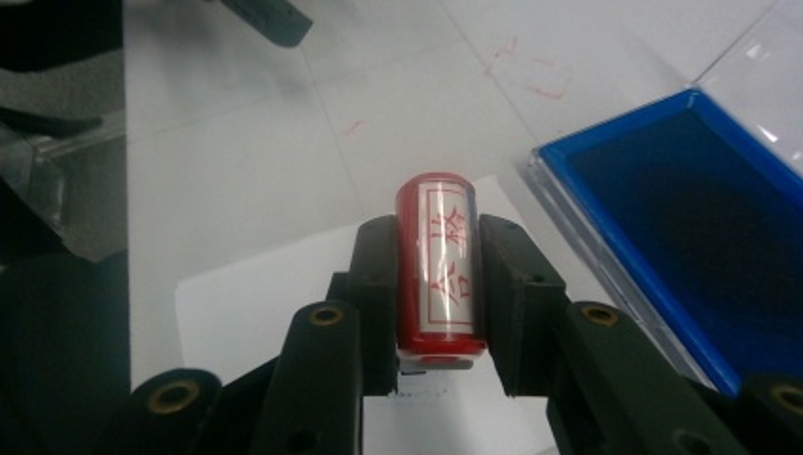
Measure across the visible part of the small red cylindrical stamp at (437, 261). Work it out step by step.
Actual size ≈ 4.5 cm
Edges: (434, 173), (442, 366)
Apparent size = √((442 − 434)² + (366 − 173)²) = 193 px
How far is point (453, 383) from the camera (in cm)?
14.9
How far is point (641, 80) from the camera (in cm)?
21.6
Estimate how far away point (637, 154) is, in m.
0.175
